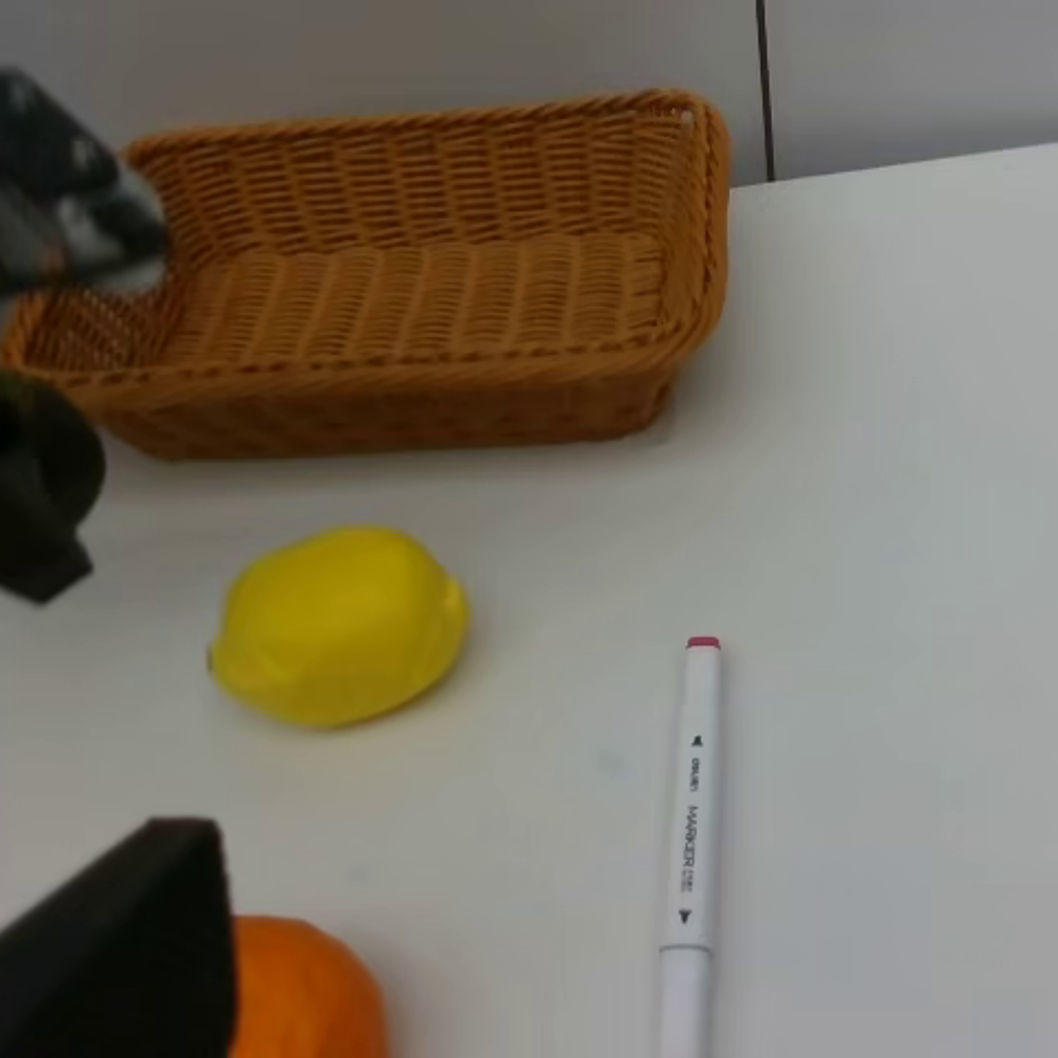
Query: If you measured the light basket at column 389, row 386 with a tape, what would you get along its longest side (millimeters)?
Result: ~304 mm.
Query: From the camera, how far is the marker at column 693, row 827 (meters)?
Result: ~0.415 m.
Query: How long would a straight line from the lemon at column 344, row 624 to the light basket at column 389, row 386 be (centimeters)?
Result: ~11.1 cm.
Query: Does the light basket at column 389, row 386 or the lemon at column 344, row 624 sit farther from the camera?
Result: The light basket.
